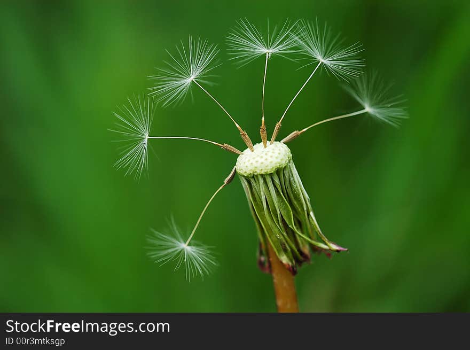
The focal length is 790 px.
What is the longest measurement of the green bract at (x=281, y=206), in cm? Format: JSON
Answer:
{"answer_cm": 1.9}
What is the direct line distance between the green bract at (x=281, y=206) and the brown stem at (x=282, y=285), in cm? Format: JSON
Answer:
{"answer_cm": 1.5}
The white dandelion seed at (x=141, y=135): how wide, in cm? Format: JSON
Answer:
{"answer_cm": 1.4}
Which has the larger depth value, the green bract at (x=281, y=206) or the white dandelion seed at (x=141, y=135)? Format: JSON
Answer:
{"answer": "white dandelion seed"}
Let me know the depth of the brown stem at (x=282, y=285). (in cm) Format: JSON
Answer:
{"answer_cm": 12.4}
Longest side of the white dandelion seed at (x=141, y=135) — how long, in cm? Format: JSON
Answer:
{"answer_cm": 2.3}
